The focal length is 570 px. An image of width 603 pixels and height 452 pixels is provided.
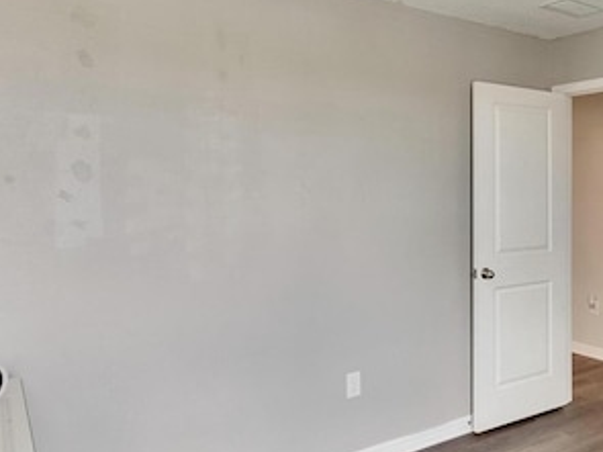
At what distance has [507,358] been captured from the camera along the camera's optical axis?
3.42 meters

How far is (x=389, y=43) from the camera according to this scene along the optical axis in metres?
3.05

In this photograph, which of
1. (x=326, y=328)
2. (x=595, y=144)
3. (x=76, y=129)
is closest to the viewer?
(x=76, y=129)

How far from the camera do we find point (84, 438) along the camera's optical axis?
252 cm

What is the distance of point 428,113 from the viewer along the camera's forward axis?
10.5ft

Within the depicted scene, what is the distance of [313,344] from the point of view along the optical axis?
2933 millimetres

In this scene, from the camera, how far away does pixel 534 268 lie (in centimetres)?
344

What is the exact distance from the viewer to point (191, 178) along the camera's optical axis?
2.63m

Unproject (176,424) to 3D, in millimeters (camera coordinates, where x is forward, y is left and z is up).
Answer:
(2670, 490, -827)

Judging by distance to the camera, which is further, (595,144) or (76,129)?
(595,144)

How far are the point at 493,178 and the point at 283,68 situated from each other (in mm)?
1425

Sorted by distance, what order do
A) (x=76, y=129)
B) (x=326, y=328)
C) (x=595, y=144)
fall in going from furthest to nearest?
(x=595, y=144) > (x=326, y=328) > (x=76, y=129)

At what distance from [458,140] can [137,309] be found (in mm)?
1936

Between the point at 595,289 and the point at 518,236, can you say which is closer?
the point at 518,236

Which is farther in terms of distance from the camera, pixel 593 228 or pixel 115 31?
pixel 593 228

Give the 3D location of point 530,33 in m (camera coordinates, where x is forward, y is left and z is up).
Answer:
(3.50, -1.52, 1.29)

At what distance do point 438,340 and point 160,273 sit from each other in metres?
1.62

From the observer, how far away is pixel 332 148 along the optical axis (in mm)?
2928

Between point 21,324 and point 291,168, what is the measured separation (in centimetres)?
122

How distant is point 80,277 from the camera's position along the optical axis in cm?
248

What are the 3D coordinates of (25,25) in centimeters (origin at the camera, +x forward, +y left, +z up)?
(233, 99, 75)

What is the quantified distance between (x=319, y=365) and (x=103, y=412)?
954mm

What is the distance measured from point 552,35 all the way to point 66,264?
3.11 metres
